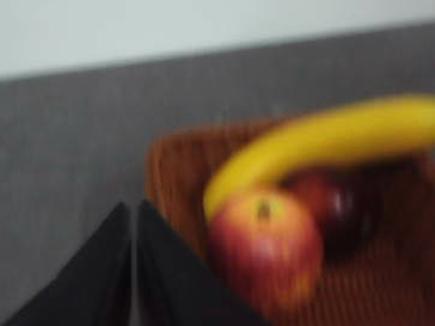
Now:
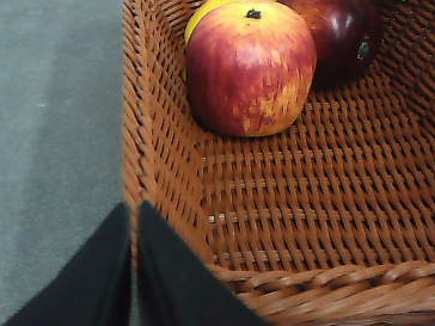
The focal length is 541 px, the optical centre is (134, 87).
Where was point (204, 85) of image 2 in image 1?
[223, 275]
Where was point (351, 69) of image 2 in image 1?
[357, 243]
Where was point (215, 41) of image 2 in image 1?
[232, 240]
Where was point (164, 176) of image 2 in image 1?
out of view
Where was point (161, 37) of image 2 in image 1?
[181, 208]
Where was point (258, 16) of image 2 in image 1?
[268, 215]
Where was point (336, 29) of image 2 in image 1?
[338, 212]
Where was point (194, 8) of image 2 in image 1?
[209, 172]
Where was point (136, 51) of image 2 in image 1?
hidden
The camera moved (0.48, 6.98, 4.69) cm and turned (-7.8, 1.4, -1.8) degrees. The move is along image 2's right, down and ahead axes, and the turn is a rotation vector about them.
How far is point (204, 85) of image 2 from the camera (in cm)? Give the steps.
Same point in image 1: (223, 275)
Lens distortion: small
With the camera's turn undone = (223, 275) rotated by (7.8, -1.4, 1.8) degrees = (202, 198)
Disparity in y = 198 - 85 = 113 px
Pixels from centre = 198 - 87 = 111 px
Depth = (focal length · move down - pixels from centre · move ahead) / disparity = (541 · 6.98 - 111 · 4.69) / 113 = (3776.18 - 520.59) / 113 = 3255.59 / 113 = 28.8 cm
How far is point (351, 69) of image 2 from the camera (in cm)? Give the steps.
Same point in image 1: (357, 243)
Lens distortion: small
With the camera's turn undone = (357, 243) rotated by (7.8, -1.4, 1.8) degrees = (332, 171)
Disparity in y = 171 - 69 = 102 px
Pixels from centre = 171 - 87 = 84 px
Depth = (focal length · move down - pixels from centre · move ahead) / disparity = (541 · 6.98 - 84 · 4.69) / 102 = (3776.18 - 393.96) / 102 = 3382.22 / 102 = 33.2 cm
